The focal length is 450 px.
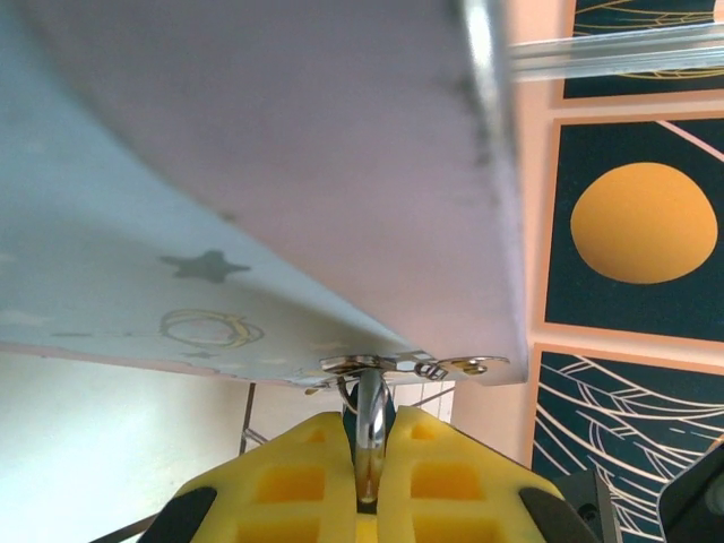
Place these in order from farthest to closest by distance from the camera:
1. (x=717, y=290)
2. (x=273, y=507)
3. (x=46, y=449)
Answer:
(x=717, y=290) > (x=46, y=449) > (x=273, y=507)

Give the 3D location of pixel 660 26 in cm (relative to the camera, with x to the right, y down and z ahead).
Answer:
(42.0, -34.6, 62.0)

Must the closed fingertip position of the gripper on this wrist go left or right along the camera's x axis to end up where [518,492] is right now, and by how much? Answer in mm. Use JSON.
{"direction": "right", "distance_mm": 21}

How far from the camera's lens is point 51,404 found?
0.347ft

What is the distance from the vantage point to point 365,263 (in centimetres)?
6.2

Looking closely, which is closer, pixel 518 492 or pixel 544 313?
pixel 518 492

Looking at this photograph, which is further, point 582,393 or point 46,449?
point 582,393

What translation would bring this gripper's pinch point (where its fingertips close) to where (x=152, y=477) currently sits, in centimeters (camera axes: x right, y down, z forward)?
(-6.5, 2.9, 4.3)

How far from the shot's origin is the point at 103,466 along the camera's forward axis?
120 millimetres

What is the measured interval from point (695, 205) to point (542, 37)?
32.9 cm

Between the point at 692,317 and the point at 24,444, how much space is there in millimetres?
713

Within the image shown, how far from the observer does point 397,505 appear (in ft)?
0.20

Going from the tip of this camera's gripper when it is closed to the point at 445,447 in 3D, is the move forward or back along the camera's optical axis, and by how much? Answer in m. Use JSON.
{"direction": "back", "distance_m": 0.018}

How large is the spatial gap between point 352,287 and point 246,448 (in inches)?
5.43

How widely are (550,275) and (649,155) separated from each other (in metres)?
0.22

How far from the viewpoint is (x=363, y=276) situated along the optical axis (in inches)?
2.57

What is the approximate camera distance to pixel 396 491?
0.208 ft

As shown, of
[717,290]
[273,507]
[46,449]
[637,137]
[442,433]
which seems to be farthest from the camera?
[637,137]

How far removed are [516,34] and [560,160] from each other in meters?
0.20

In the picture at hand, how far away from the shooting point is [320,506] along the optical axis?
0.198 ft

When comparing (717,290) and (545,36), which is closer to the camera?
(717,290)

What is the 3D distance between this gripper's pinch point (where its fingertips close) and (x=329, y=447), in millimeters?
19

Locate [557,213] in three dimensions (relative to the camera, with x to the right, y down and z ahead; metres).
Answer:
(0.297, -0.091, 0.670)

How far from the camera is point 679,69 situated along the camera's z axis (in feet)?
2.10

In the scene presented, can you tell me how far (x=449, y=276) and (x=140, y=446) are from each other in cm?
11.4

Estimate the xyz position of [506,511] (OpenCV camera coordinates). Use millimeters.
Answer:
(19, 31, 58)

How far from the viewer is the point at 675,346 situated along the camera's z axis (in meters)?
0.59
